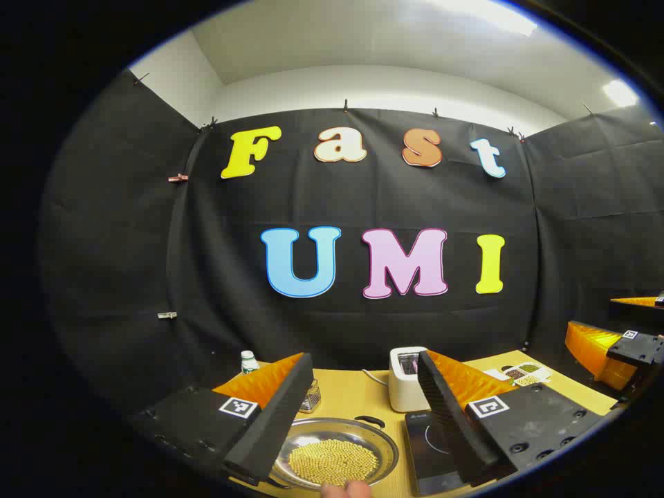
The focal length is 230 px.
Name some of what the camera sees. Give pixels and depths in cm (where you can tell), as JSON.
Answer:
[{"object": "white toaster-like appliance", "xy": [404, 379], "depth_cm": 39.8}, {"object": "small wire basket", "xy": [311, 395]}, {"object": "white bottle", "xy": [247, 361], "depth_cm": 50.2}, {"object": "yellow table", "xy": [352, 394], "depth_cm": 53.5}]

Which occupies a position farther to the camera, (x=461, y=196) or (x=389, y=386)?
(x=461, y=196)

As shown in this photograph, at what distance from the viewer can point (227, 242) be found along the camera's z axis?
90.3 centimetres

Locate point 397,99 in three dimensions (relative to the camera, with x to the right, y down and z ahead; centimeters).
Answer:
(32.3, -95.3, 93.0)

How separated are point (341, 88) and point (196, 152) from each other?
36.84 inches

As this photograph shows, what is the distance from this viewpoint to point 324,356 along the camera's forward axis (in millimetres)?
825

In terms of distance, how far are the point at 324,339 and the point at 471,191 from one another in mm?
963

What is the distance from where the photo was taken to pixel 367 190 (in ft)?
2.848

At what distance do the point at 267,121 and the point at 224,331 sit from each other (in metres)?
1.183

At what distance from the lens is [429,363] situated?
0.348 feet

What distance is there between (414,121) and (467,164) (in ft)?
1.184

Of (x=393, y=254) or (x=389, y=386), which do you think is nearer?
(x=389, y=386)

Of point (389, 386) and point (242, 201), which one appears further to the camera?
point (242, 201)

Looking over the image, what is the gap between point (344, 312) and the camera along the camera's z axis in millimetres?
834

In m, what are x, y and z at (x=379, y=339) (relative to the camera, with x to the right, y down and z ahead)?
(0.181, 0.417, 0.806)

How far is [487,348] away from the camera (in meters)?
0.735

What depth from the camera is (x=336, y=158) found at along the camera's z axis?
894 millimetres

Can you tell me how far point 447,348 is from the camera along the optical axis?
0.761 metres
